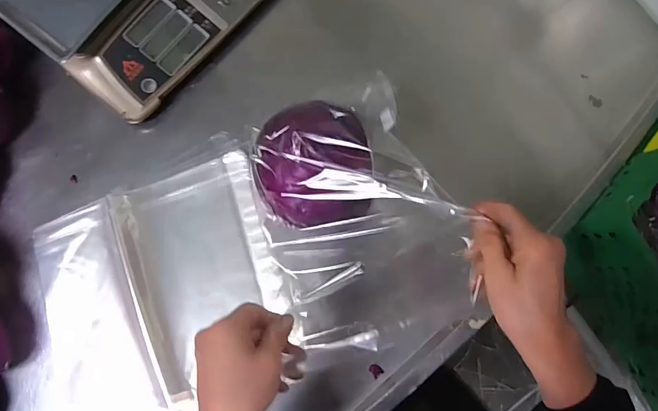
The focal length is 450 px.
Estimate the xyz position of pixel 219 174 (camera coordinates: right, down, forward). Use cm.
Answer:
(-13.4, -4.0, 53.5)

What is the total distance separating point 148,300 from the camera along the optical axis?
491mm

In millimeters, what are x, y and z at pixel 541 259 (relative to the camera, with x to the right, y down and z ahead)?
(159, 35, 306)

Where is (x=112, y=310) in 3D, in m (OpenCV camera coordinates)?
(-0.275, 0.126, 0.504)

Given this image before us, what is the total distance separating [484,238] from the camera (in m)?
0.348

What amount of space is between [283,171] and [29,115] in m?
0.463

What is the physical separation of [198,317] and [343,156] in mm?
259

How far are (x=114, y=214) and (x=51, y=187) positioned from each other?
14.7cm

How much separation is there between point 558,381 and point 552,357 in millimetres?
22

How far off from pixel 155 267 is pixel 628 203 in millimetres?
552

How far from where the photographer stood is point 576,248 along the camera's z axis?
1.869 feet

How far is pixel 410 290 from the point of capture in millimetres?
567

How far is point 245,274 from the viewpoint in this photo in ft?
1.672

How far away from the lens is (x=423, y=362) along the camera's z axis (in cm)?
47.9

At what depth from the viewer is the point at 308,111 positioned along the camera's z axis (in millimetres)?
413

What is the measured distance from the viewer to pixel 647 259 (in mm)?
413

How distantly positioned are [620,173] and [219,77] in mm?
553

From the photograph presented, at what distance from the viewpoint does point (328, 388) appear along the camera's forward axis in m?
0.489
